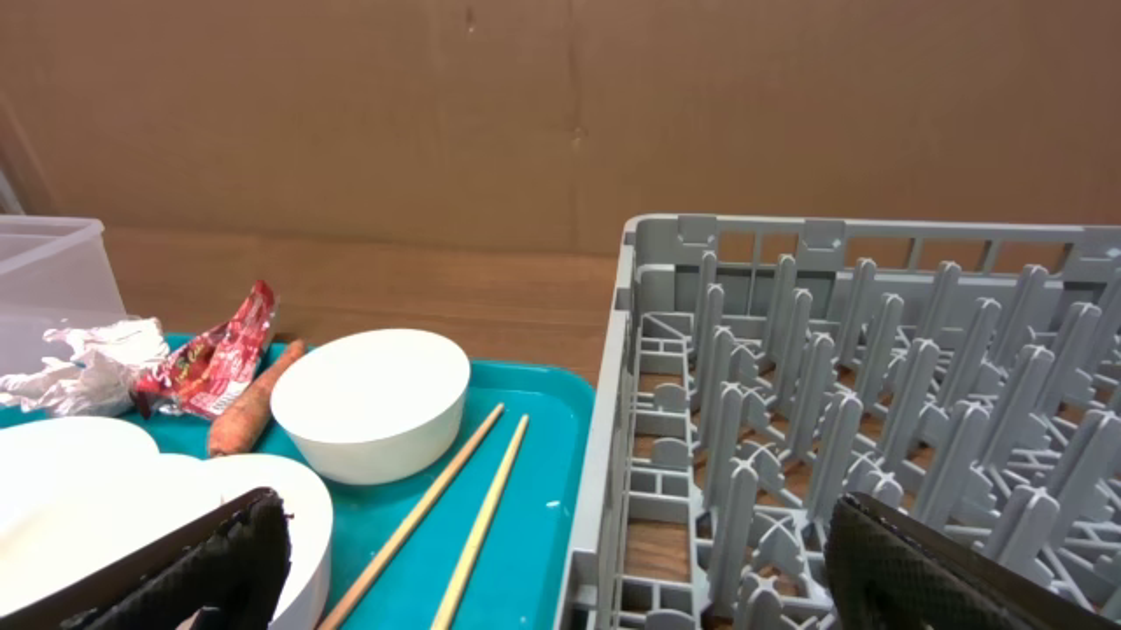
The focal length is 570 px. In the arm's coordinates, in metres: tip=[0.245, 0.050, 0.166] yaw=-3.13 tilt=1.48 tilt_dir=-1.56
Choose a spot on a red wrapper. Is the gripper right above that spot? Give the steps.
Red wrapper: pixel (204, 375)
Where the gripper would land: below the picture
Gap right in the picture: about -0.265 m
Gap up in the picture: about 0.271 m
Picture right, in the arm's axes = (cos(yaw), sin(yaw)) = (cos(-3.13), sin(-3.13)) = (-1.000, -0.012)
Picture up, in the arm's axes = (-sin(yaw), cos(yaw)) = (0.012, -1.000)
Move = gap right * picture right + gap up * picture up = -0.265 * (-1.000, -0.012) + 0.271 * (0.012, -1.000) = (0.268, -0.268) m
Target = tip + move = (0.245, 0.050) + (0.268, -0.268) = (0.513, -0.218) m
Distance to move = sqrt(0.268^2 + (-0.268)^2) = 0.379 m
Lined up (within 0.02 m)? 0.379 >= 0.02, so no
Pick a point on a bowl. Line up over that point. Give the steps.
Bowl: pixel (368, 396)
Where the gripper would land: below the picture
Gap right in the picture: about -0.132 m
Gap up in the picture: about 0.241 m
Picture right, in the arm's axes = (cos(yaw), sin(yaw)) = (cos(-3.13), sin(-3.13)) = (-1.000, -0.012)
Picture up, in the arm's axes = (-sin(yaw), cos(yaw)) = (0.012, -1.000)
Move = gap right * picture right + gap up * picture up = -0.132 * (-1.000, -0.012) + 0.241 * (0.012, -1.000) = (0.135, -0.239) m
Target = tip + move = (0.245, 0.050) + (0.135, -0.239) = (0.380, -0.189) m
Distance to move = sqrt(0.135^2 + (-0.239)^2) = 0.274 m
Lined up before the move (within 0.02 m)? 0.274 >= 0.02, so no
